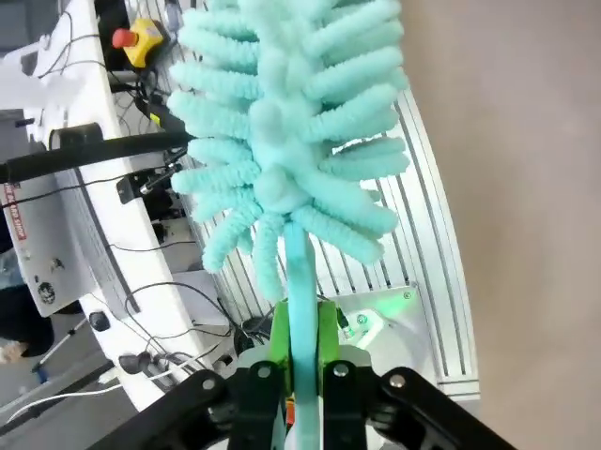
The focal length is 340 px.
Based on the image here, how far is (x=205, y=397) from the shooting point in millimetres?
88

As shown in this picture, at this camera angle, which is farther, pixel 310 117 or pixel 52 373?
pixel 52 373

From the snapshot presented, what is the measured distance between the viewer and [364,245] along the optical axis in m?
0.099

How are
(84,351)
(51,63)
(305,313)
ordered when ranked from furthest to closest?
1. (84,351)
2. (51,63)
3. (305,313)

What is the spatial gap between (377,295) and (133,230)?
1.541 ft

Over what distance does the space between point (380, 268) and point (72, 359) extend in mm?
2130

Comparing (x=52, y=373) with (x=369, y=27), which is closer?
(x=369, y=27)

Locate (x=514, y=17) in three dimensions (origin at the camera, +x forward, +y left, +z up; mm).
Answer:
(206, -181, 182)

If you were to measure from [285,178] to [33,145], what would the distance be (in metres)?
1.127

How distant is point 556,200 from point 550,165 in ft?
0.101

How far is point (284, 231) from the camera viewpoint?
10.2 centimetres

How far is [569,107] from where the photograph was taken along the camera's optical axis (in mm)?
207

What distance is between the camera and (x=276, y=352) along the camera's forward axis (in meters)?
0.108

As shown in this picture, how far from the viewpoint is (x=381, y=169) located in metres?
0.099

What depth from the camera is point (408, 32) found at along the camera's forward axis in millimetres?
258

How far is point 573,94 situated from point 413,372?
27.2 centimetres

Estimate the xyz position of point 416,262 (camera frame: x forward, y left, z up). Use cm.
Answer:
(46.2, -16.4, -4.4)

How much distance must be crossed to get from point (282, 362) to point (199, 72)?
9.5cm

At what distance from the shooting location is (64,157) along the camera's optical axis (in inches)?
10.87

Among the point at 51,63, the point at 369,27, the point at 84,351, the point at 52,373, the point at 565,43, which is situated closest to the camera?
the point at 369,27

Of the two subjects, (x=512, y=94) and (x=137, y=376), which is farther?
(x=137, y=376)

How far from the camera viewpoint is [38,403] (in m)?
0.648

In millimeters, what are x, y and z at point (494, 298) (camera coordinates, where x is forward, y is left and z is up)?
(289, -188, -66)
